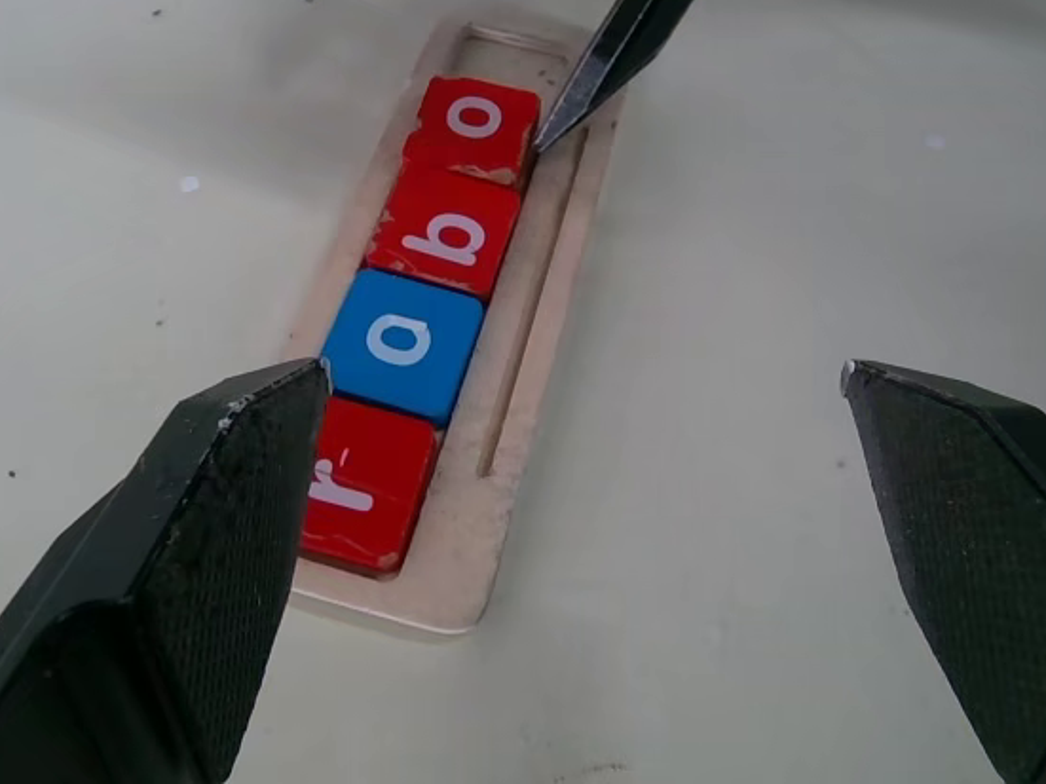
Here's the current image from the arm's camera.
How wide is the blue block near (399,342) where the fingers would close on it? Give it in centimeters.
3.2
